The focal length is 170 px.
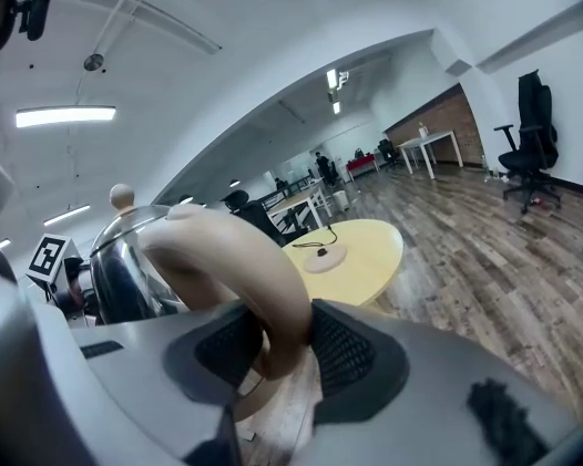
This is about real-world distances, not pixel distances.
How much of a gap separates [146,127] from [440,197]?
531.4cm

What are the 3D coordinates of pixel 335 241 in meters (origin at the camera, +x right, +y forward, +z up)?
(0.181, 0.681, -0.038)

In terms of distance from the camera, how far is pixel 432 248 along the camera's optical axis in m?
1.251

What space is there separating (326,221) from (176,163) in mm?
3094

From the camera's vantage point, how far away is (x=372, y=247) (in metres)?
0.519

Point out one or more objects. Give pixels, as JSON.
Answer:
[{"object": "beige handle", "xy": [232, 265]}]

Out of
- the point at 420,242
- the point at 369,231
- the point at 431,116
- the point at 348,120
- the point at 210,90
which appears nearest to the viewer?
the point at 369,231

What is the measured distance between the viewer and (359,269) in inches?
17.96

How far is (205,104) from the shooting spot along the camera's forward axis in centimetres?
197.5

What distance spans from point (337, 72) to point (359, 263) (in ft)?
13.893

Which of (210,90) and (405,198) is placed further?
(405,198)

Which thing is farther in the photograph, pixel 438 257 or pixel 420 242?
pixel 420 242

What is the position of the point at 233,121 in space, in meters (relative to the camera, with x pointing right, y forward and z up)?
(-0.823, 1.972, 1.562)

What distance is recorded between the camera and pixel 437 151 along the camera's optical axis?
9.597ft

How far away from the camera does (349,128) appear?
4.788 meters

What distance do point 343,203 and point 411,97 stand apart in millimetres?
3020

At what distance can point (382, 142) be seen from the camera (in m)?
4.579

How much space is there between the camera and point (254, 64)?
62.17 inches
